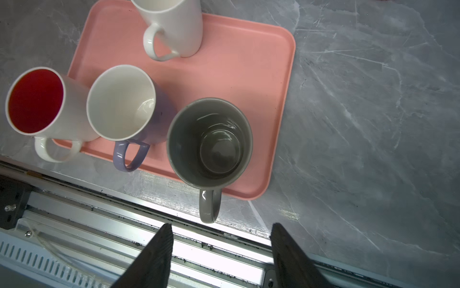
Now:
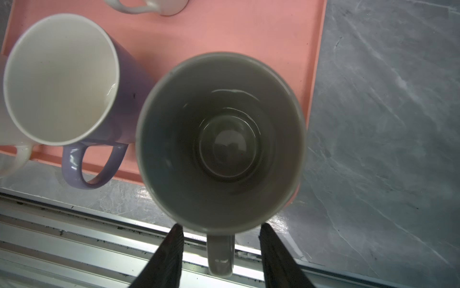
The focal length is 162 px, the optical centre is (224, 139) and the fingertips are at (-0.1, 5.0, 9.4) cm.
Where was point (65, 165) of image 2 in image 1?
[114, 154]
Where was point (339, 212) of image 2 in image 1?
[300, 205]
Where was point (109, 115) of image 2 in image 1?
[146, 125]
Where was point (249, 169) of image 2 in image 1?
[233, 169]
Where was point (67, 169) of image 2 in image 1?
[115, 156]
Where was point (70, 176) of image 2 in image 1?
[117, 161]
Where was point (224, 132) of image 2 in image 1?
[218, 141]
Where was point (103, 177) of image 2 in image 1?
[134, 165]
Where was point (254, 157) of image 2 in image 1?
[238, 161]
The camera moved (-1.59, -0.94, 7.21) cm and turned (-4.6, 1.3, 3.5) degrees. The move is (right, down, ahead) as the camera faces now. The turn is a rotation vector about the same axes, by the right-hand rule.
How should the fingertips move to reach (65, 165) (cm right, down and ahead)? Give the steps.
Match in image 1: (114, 154)
Lens distortion: small
Corrected for the turn = (114, 154) rotated by (4.6, -1.3, -3.5) degrees = (110, 148)
Shift in x = 110 - 65 = 45 px
Pixels from centre = 110 - 224 = -114 px
Depth = (focal length * move right - pixels from centre * move ahead) / shift = (162 * (-1.59) - (-114) * 7.21) / 45 = (-257.58 - (-821.94)) / 45 = 564.36 / 45 = 12.5 cm
Right of the camera = (x - centre x) * depth / focal length = (65 - 224) * 12.5 / 162 = -12.3 cm
Down from the camera = (y - centre y) * depth / focal length = (165 - 139) * 12.5 / 162 = 2.0 cm
Offset = (right, down, depth) - fingertips = (-12.3, 2.0, 12.5) - (-0.1, 5.0, 9.4) = (-12.2, -3.0, 3.1) cm
Between the fingers? no
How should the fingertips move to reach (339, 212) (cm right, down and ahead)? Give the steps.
Match in image 1: (300, 205)
Lens distortion: small
Corrected for the turn = (300, 205) rotated by (4.6, -1.3, -3.5) degrees = (297, 185)
Shift in x = 297 - 339 = -42 px
Pixels from centre = 297 - 224 = 73 px
Depth = (focal length * move right - pixels from centre * move ahead) / shift = (162 * (-1.59) - 73 * 7.21) / (-42) = (-257.58 - 526.33) / (-42) = -783.91 / (-42) = 18.7 cm
Right of the camera ≈ 13.4 cm
Down from the camera ≈ 7.9 cm
Offset = (right, down, depth) - fingertips = (13.4, 7.9, 18.7) - (-0.1, 5.0, 9.4) = (13.5, 2.9, 9.3) cm
Between the fingers? no
